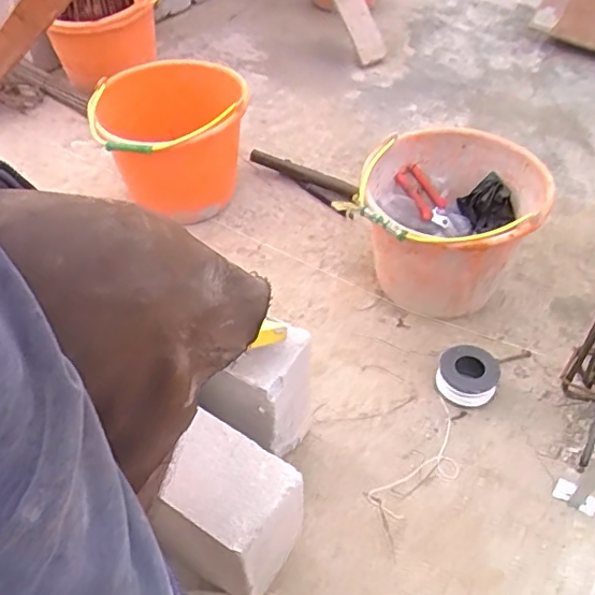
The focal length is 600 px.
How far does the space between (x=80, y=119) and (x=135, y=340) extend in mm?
1274

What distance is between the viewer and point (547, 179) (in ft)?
3.04

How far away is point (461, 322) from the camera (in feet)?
3.34

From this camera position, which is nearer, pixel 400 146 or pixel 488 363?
pixel 488 363

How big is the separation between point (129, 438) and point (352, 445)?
521 mm

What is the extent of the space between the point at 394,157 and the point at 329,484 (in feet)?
1.82

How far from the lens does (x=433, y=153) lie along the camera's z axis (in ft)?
3.37

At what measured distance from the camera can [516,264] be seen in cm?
111.1

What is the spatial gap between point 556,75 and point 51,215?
153.7 cm

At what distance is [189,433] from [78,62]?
1.17 m

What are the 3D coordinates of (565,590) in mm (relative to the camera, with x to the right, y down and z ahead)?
(318, 347, 712)

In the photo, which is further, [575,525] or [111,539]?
[575,525]

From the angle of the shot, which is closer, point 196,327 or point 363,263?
point 196,327

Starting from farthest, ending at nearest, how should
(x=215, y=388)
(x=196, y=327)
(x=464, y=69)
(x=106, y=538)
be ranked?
(x=464, y=69)
(x=215, y=388)
(x=196, y=327)
(x=106, y=538)

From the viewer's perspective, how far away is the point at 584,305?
101.8cm

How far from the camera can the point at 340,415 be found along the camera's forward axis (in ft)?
2.90

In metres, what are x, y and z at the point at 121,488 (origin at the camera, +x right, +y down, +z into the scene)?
(-0.094, 0.102, 0.321)

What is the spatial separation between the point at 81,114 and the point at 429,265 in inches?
38.73

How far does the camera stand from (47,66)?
4.976ft

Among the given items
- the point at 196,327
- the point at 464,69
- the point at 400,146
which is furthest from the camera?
the point at 464,69

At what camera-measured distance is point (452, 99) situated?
58.06 inches

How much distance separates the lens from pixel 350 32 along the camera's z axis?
5.469 feet

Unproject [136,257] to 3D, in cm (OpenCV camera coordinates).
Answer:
(-8.7, -2.2, 32.5)
